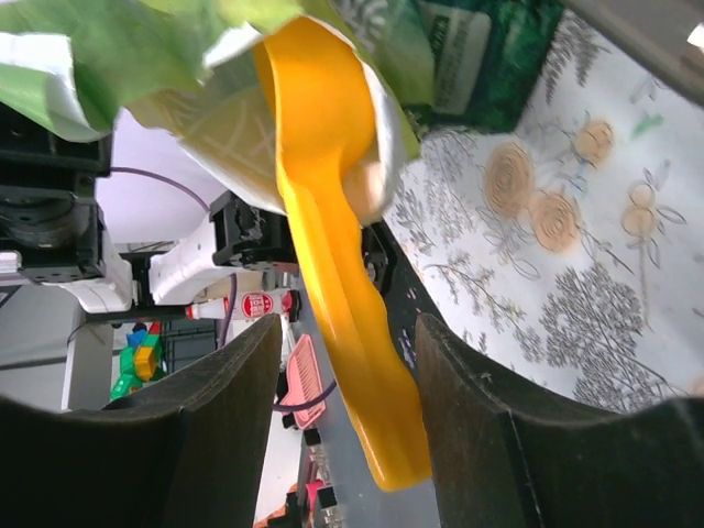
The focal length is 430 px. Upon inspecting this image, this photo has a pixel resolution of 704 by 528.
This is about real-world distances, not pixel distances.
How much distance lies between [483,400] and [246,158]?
0.168 m

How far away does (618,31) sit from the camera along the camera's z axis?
3.25 inches

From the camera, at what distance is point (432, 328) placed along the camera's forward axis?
0.129 m

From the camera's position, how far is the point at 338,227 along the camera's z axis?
156 millimetres

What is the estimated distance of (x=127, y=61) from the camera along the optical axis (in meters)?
0.145

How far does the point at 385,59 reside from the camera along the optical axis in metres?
0.179

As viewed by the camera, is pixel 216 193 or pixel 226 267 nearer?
pixel 226 267

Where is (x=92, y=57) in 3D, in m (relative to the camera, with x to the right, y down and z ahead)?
(-0.087, -0.071, 0.143)

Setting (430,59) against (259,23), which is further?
(430,59)

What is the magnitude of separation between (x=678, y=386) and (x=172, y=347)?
289.4 centimetres

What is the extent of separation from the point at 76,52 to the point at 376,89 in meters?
0.101

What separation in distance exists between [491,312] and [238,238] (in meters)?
0.241

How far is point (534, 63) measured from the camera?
19.2 cm

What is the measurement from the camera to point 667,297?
0.153 metres

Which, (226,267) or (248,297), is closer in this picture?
(226,267)

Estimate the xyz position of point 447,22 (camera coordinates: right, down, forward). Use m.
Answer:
(0.041, -0.107, 0.186)

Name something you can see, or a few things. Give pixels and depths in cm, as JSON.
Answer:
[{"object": "yellow scoop", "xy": [330, 220], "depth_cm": 15.5}]

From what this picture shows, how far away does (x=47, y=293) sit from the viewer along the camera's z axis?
3237 mm
